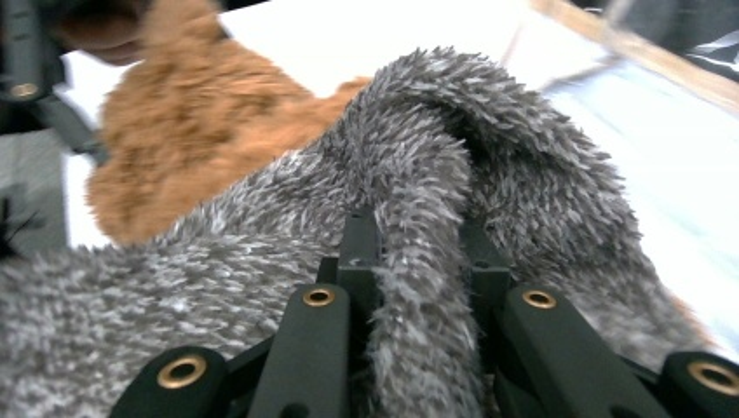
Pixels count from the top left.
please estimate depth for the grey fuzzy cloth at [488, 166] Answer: 0.095 m.
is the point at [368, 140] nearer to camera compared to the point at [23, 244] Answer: Yes.
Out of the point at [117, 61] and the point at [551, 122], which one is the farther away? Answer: The point at [117, 61].
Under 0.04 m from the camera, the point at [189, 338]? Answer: No.
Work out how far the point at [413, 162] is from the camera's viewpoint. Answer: 0.088 m.
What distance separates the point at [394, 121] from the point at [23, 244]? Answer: 1.413 m.
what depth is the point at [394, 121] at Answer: 0.094 m.
